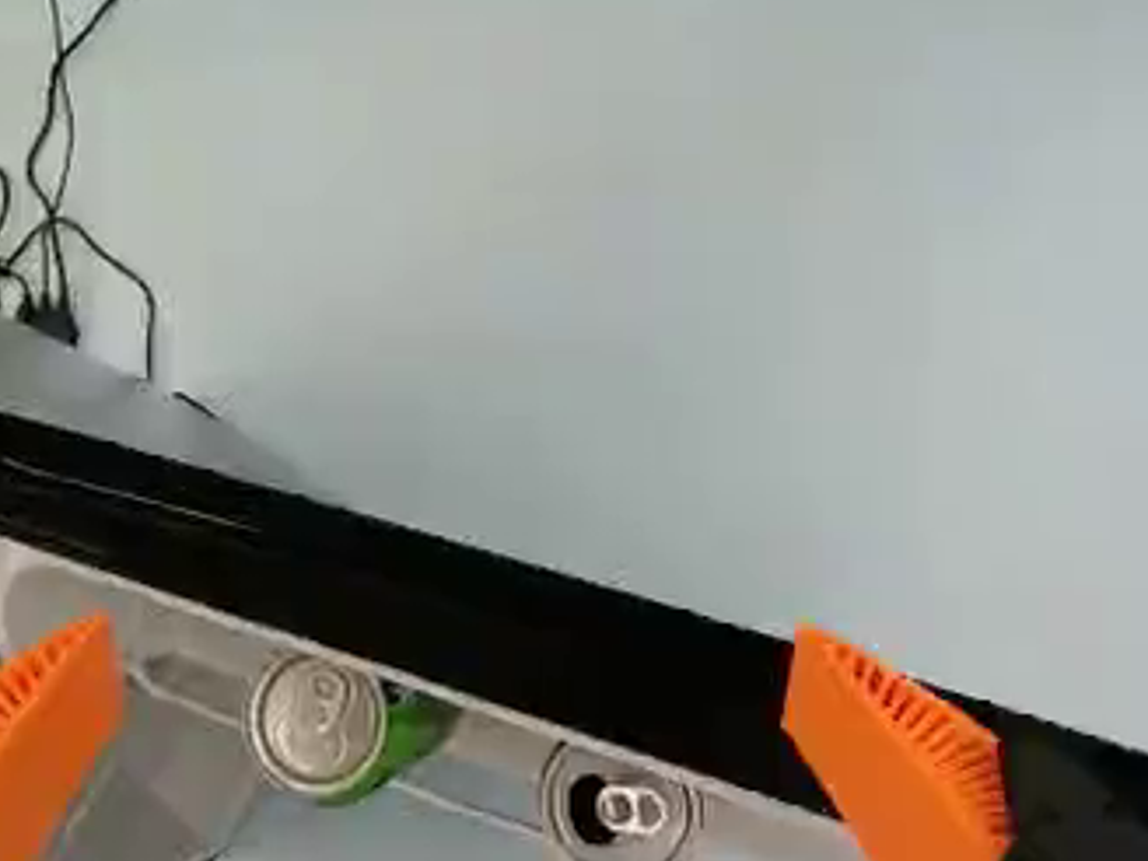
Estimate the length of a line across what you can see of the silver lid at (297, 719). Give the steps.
True size ≈ 5.0 cm
Endpoints: (253, 705), (379, 747)
Size in the image = √((379 - 253)² + (747 - 705)²) = 133 px
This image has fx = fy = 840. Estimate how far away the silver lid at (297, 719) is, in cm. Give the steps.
Distance = focal length × true size / size in the image = 840 × 5.0 / 133 = 31.6 cm
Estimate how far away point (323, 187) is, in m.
1.195
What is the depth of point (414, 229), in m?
1.152
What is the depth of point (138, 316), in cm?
121.5
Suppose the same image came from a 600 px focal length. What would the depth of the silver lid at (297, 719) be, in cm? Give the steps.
Distance = focal length × true size / size in the image = 600 × 5.0 / 133 = 22.6 cm
